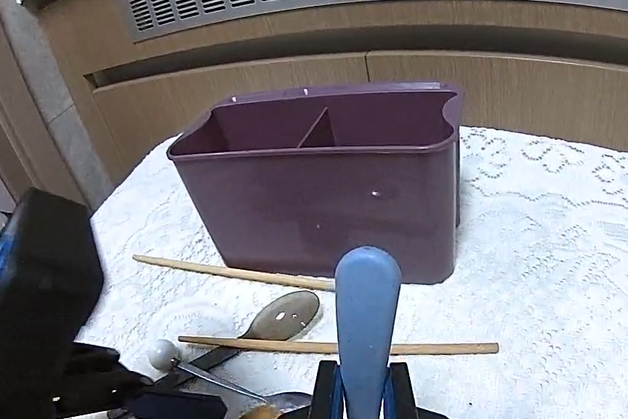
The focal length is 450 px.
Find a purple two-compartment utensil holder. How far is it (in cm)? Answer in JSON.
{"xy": [323, 195], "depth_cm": 26.1}
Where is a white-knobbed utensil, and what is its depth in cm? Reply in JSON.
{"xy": [164, 351], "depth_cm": 28.5}
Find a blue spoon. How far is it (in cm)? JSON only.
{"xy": [366, 318], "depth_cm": 9.9}
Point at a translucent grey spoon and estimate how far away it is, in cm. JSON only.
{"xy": [286, 315], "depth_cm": 28.3}
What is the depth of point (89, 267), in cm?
10.2
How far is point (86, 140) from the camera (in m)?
0.62
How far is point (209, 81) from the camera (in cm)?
47.4
